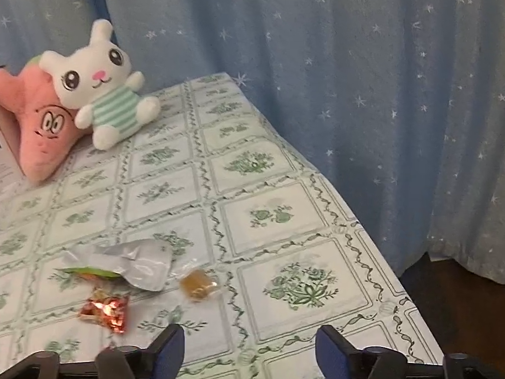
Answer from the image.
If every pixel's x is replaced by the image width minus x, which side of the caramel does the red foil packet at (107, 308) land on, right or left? right
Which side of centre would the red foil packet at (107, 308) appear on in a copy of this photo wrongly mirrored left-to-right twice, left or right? left
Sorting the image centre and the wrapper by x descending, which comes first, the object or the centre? the centre
